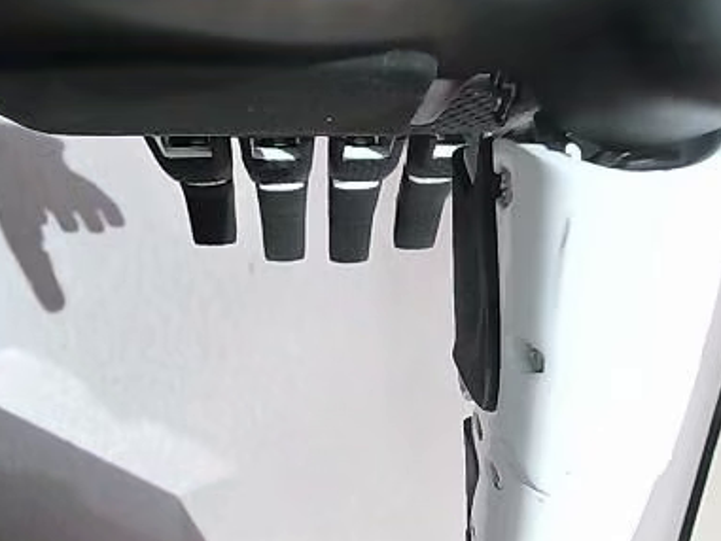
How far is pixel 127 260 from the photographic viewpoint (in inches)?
24.14

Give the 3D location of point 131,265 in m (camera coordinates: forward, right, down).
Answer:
(0.617, -0.234, -0.005)

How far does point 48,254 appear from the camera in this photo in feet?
1.859

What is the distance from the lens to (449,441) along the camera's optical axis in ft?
3.174

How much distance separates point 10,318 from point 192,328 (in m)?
0.181

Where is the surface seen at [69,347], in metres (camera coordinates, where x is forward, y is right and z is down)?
(0.588, -0.287, 0.076)

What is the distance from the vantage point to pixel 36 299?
1.855 feet

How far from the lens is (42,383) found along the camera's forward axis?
0.576 m

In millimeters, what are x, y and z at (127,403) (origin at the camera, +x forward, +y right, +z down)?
(633, -247, 141)

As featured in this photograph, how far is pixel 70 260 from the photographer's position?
580 millimetres

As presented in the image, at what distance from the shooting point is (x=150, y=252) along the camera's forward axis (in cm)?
62.6

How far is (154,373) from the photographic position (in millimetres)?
647

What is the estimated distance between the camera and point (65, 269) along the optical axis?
57.7 cm
